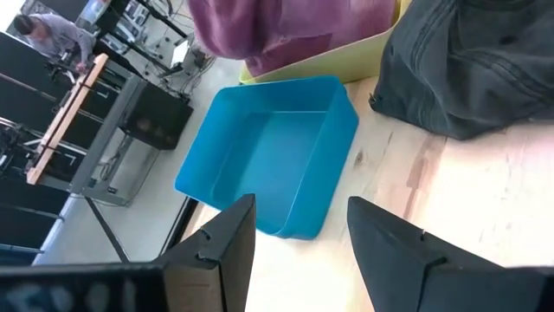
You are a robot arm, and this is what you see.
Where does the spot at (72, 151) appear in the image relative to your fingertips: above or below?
Above
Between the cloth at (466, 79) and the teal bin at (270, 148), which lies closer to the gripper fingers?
The cloth
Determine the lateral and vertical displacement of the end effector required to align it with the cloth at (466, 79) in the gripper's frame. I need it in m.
0.133 meters right; 0.040 meters up
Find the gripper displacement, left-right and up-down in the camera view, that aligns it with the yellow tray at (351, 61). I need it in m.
0.073 meters right; 0.050 meters up
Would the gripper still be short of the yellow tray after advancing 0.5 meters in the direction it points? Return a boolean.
False
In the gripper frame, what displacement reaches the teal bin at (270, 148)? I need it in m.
0.025 meters left; 0.074 meters down; 0.302 meters forward
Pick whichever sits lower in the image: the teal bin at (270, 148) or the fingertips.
The fingertips
